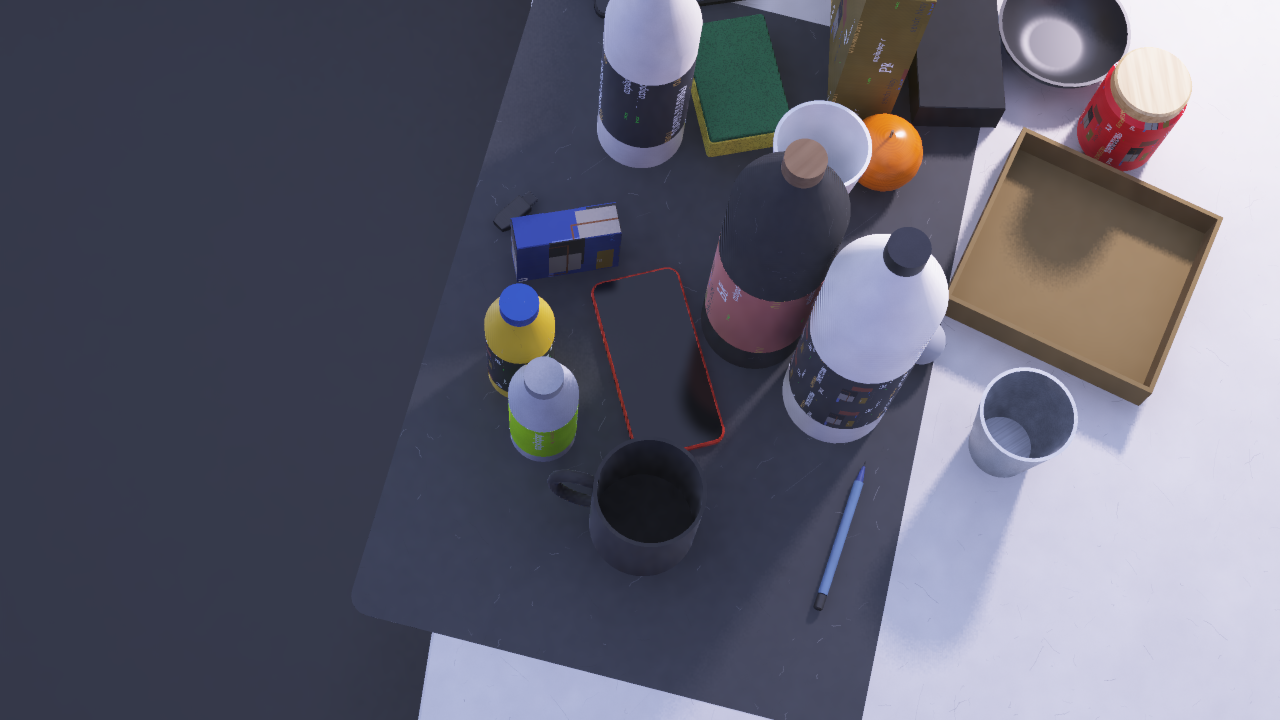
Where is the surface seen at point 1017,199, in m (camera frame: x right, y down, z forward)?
(0.330, -0.140, 1.526)

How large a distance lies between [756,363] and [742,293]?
5.46 inches

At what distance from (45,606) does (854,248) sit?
1.218 metres

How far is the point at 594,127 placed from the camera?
1530 millimetres

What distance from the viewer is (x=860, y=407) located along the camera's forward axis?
4.445 ft

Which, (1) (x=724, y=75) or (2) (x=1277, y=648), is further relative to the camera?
(1) (x=724, y=75)

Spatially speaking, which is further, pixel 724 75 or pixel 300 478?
pixel 300 478

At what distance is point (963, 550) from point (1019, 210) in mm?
310

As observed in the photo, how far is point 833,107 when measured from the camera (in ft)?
4.682

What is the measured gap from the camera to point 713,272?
1370 mm

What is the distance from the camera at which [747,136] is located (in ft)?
4.922

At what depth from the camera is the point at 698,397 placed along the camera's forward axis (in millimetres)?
1444

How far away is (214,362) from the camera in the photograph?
2.143m

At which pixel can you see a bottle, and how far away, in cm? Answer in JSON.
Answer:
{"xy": [517, 333], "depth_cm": 132.4}

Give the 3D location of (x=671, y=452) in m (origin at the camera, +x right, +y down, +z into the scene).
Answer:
(0.024, 0.071, 1.349)

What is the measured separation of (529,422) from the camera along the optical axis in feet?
4.379

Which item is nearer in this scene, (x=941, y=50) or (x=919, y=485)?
(x=919, y=485)

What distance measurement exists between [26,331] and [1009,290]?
1.249m
